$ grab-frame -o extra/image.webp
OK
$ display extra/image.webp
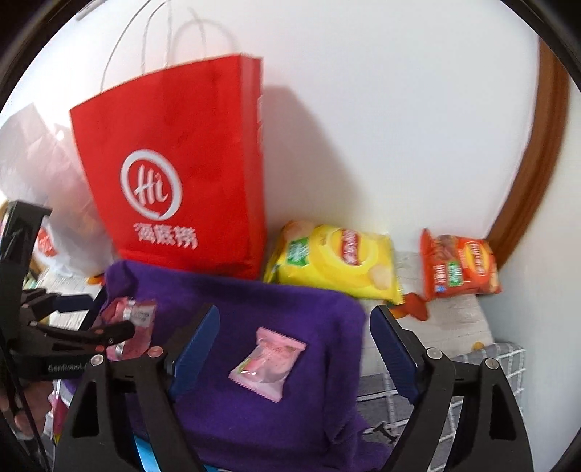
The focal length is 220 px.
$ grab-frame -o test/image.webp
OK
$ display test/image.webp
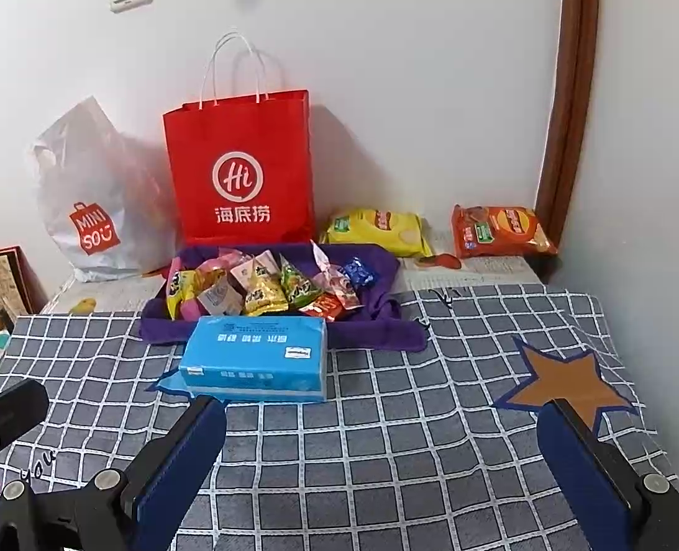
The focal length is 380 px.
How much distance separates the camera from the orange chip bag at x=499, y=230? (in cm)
About 65.2 centimeters.
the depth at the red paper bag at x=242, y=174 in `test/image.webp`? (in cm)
About 57.3 centimeters.
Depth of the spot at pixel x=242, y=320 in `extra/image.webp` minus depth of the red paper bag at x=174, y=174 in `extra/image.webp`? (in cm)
About 6.8 centimeters.
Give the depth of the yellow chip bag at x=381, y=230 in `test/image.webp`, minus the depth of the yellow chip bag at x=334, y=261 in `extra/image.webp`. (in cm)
36.7 centimeters.
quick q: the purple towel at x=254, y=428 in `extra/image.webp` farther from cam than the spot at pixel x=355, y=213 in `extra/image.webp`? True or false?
False.
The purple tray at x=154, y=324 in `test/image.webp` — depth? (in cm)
About 46.2 centimeters.
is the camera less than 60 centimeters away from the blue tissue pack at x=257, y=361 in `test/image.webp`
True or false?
True.
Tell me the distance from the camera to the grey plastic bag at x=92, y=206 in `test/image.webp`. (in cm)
About 53.5 centimeters.
